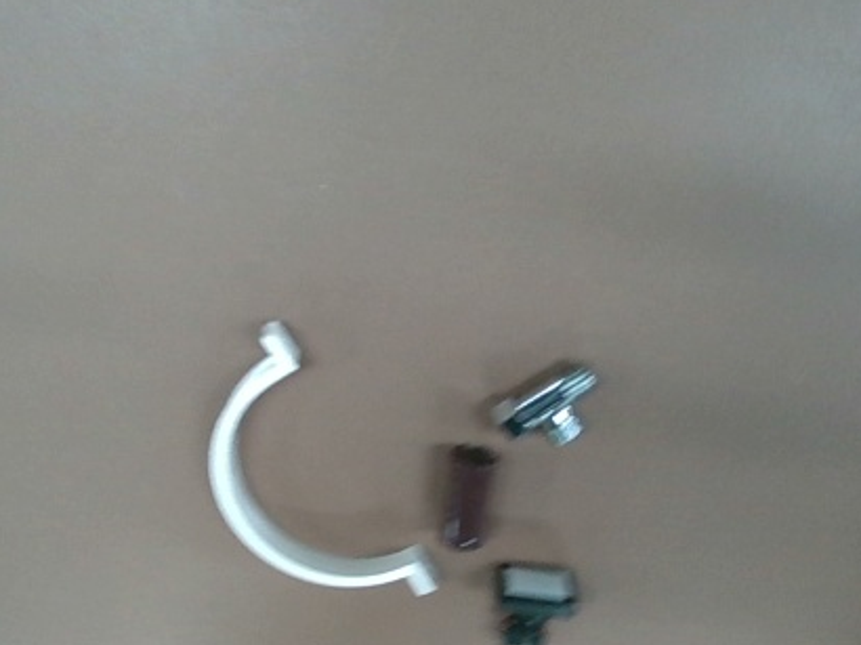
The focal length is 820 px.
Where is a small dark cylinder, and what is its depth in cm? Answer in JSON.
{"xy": [473, 463], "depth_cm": 49.1}
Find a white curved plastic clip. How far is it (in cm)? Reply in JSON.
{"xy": [263, 536], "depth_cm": 52.7}
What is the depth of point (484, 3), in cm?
41.1
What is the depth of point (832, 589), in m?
0.54
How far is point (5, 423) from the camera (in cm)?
52.3
